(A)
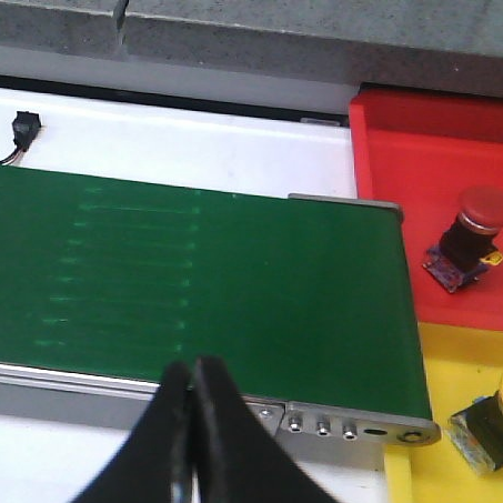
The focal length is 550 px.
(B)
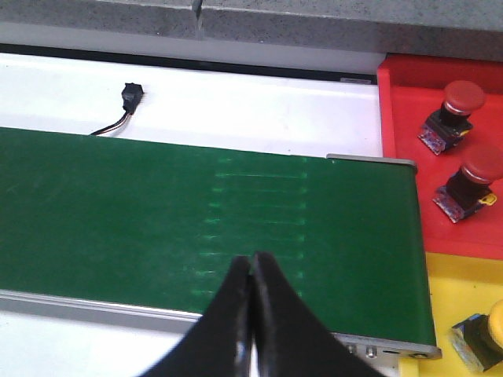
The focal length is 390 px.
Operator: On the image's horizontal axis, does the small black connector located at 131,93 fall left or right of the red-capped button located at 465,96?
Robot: left
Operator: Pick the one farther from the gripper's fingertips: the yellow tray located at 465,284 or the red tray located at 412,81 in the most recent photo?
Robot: the red tray
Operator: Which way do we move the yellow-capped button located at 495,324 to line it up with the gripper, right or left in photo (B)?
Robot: left
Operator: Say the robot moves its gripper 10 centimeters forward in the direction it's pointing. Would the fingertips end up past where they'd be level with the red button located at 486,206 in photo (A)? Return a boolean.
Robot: false
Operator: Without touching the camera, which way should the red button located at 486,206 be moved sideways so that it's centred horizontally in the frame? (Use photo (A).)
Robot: left
